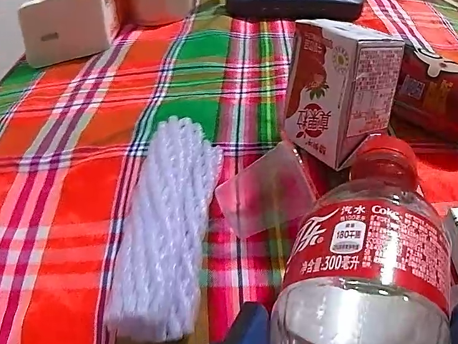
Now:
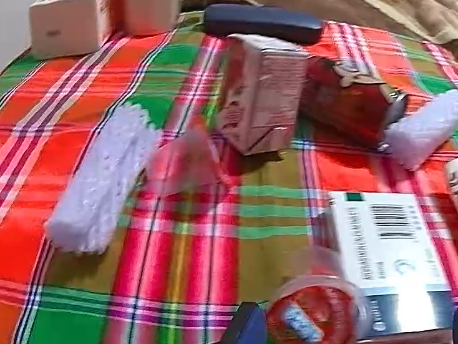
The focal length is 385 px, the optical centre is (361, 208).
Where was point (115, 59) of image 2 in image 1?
[131, 58]
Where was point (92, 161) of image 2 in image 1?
[149, 209]
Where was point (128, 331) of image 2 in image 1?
out of view
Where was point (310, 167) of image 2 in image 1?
hidden
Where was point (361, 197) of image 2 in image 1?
out of view
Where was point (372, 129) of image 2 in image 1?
out of view
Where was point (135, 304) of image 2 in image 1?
out of view
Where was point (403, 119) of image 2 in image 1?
out of view
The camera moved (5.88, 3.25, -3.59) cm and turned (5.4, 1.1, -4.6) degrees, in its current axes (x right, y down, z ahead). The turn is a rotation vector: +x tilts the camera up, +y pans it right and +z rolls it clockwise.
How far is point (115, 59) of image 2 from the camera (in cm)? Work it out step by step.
Same point in image 1: (131, 58)
Lens distortion: too large to triangulate
Depth by eye ≈ 31.1 cm
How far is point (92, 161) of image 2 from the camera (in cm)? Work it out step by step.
Same point in image 1: (149, 209)
Lens distortion: too large to triangulate
Depth by eye ≈ 17.4 cm
